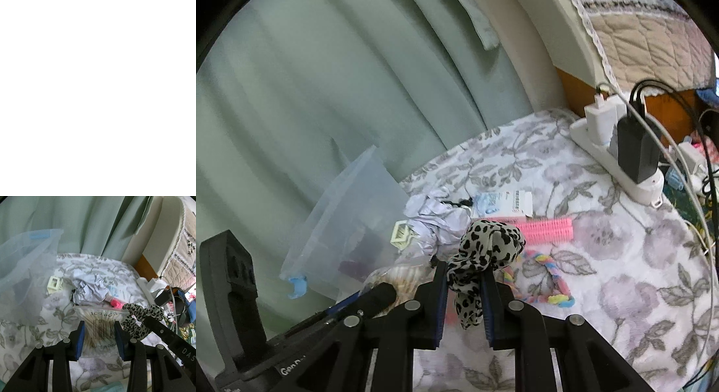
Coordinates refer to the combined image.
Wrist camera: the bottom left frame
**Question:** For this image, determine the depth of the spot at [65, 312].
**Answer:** Approximately 22.8 cm

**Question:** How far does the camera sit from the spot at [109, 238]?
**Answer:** Approximately 38.8 cm

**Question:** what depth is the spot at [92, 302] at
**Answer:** Approximately 26.7 cm

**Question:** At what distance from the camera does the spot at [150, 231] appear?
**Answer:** Approximately 33.4 cm

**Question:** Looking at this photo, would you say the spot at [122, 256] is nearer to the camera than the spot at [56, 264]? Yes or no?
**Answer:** No

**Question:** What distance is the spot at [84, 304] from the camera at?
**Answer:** Approximately 25.8 cm

